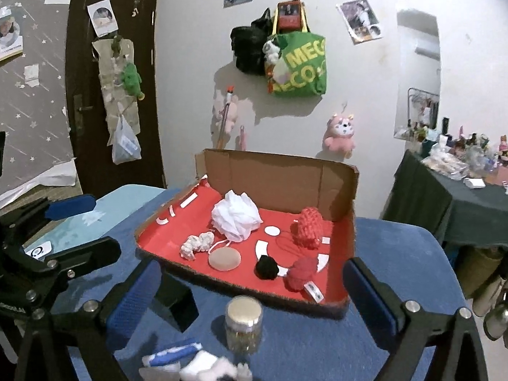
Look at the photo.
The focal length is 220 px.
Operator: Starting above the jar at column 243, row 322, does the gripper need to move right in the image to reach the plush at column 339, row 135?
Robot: yes
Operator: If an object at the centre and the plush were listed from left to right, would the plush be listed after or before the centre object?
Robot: after
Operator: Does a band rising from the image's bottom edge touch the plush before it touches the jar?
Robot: no
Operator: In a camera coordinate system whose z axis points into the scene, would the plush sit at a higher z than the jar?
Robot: yes
